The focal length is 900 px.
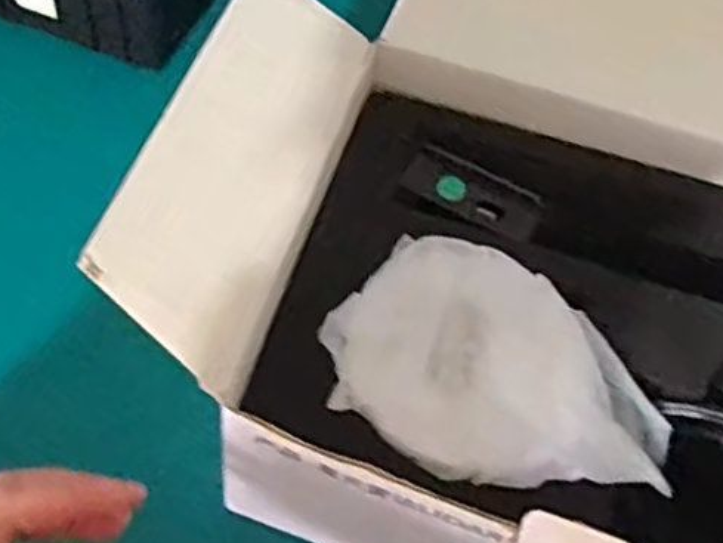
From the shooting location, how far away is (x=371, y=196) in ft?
1.549

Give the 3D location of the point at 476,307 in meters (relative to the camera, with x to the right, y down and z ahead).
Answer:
(0.047, 0.014, 0.383)

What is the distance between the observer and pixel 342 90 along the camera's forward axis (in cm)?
42.1

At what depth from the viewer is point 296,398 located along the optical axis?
45.9cm

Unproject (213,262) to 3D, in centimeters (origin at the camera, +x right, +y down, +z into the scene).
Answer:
(-5.9, -0.4, 34.7)

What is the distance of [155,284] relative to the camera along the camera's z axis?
13.05 inches

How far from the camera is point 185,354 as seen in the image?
33.2 centimetres

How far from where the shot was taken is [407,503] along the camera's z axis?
0.343 meters

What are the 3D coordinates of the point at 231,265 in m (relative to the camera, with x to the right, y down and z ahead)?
(-0.052, -0.003, 0.351)

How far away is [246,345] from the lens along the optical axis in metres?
0.353

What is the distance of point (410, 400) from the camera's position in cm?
36.7

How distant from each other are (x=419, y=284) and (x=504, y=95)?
0.130 m

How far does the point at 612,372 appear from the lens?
0.384m
